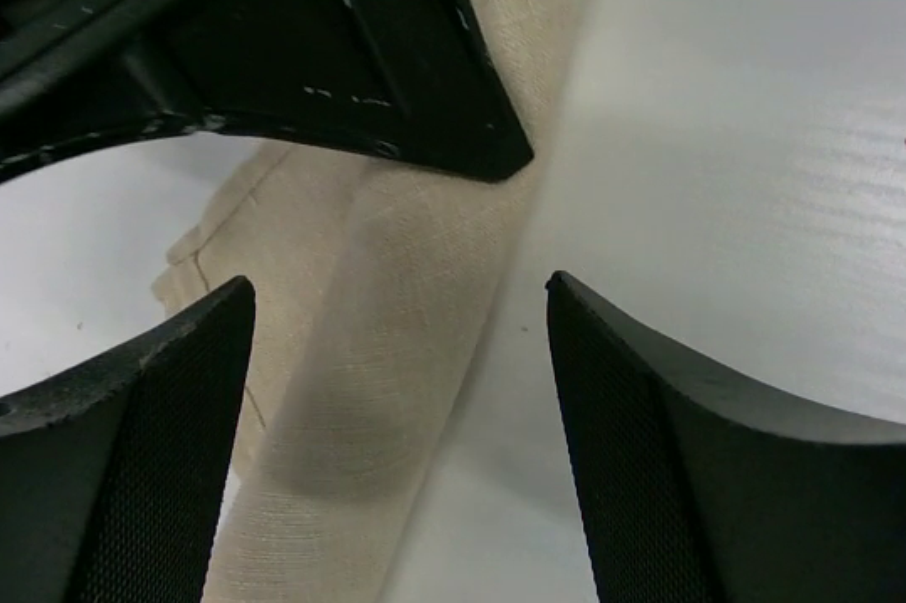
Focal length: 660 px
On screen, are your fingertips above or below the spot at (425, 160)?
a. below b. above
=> a
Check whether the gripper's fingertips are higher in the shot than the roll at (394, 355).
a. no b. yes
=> b
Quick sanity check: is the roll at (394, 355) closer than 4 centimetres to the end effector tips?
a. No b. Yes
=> b
